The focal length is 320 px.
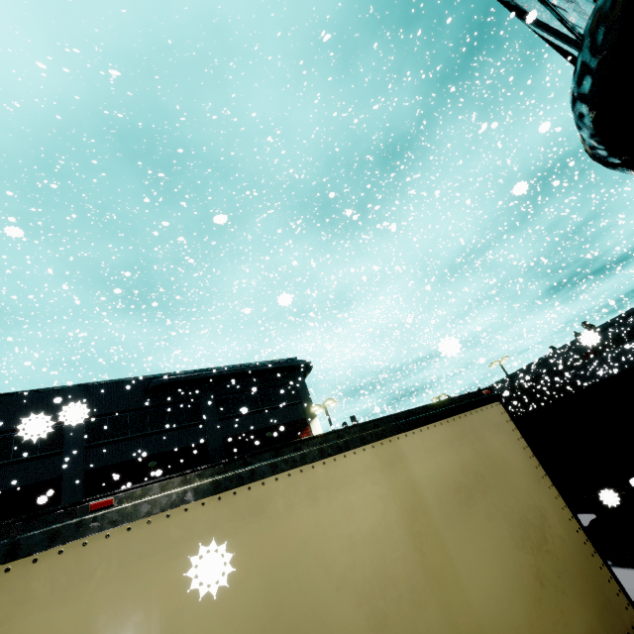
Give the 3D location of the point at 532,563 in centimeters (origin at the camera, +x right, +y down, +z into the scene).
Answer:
(219, 250, 322)

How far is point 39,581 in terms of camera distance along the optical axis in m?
1.84

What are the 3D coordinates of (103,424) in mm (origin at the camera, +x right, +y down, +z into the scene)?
(-13827, 6961, 20531)

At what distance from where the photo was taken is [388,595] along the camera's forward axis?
2.53 metres

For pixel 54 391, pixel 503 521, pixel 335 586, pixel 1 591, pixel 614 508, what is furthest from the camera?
pixel 54 391

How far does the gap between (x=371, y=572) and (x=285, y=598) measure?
748 millimetres

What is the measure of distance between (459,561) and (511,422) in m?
2.14

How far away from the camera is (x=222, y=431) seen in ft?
76.0

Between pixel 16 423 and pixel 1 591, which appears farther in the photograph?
pixel 16 423

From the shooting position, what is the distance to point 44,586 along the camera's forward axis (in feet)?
6.04

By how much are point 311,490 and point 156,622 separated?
1297 millimetres

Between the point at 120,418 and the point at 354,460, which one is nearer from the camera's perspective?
the point at 354,460

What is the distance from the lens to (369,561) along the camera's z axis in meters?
2.62

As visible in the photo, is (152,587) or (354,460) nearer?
(152,587)

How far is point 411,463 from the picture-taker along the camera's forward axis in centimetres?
334

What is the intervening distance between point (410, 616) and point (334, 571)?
72 cm

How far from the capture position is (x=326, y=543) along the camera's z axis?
2.57 m

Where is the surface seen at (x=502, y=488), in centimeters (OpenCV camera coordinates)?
(213, 197, 363)

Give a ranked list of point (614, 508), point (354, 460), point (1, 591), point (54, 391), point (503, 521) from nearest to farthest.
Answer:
point (1, 591) → point (354, 460) → point (503, 521) → point (614, 508) → point (54, 391)

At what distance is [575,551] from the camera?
11.6ft

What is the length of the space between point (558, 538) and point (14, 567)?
4869 millimetres

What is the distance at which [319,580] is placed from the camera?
94.7 inches

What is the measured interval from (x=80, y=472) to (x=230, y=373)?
1041 cm
